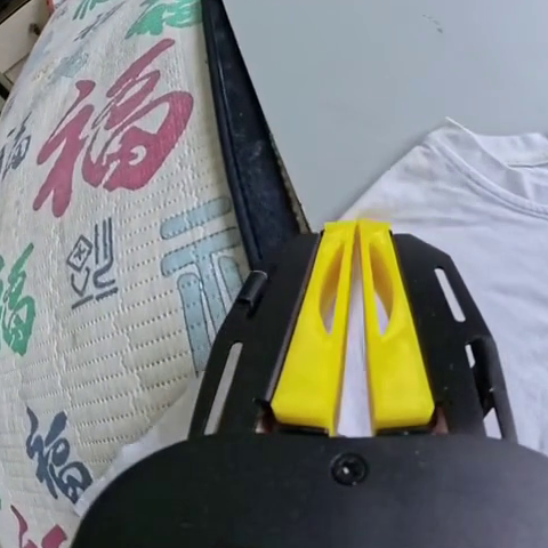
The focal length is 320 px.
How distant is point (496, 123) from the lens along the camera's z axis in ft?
0.77

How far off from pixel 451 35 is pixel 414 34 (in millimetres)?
48

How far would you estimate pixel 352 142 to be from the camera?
270mm

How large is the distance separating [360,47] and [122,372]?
1.407 ft

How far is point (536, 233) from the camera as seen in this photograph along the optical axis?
0.659 feet

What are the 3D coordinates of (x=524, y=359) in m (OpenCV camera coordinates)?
(0.176, 0.071, 0.184)

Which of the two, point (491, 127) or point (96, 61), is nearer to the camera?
point (491, 127)

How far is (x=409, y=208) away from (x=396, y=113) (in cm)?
10.6

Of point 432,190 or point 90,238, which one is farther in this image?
point 90,238

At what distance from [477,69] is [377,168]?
0.19 m

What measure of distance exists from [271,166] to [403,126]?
0.435 ft

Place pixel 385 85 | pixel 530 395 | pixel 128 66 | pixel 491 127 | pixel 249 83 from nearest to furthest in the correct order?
pixel 530 395 → pixel 491 127 → pixel 385 85 → pixel 249 83 → pixel 128 66

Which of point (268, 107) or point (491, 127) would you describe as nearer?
point (491, 127)

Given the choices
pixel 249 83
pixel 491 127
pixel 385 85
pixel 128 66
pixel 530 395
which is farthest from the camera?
pixel 128 66

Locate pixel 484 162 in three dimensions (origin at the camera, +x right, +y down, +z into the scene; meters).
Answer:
(0.183, -0.095, 0.228)

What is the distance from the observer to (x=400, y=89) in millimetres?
273

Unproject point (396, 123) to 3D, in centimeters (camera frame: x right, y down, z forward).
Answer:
(11.2, -14.0, 26.3)

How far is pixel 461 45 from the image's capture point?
0.883 feet

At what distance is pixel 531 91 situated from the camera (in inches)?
9.00

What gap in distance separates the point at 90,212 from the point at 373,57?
38.0cm

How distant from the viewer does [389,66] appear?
0.28 meters

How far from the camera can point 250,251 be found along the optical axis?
27.5 centimetres

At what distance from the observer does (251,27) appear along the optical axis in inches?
14.36
